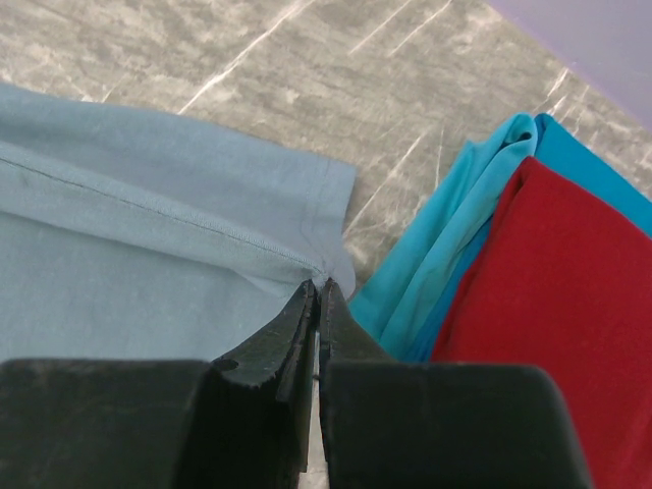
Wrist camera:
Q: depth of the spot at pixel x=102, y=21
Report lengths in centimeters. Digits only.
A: 21.3
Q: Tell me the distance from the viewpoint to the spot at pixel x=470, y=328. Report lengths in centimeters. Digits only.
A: 20.3
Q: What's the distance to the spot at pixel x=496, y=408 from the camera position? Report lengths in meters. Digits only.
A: 0.031
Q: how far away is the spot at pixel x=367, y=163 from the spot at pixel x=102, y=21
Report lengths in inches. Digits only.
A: 6.5
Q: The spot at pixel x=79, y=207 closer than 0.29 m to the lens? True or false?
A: True
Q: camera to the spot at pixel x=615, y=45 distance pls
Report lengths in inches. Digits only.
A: 11.6
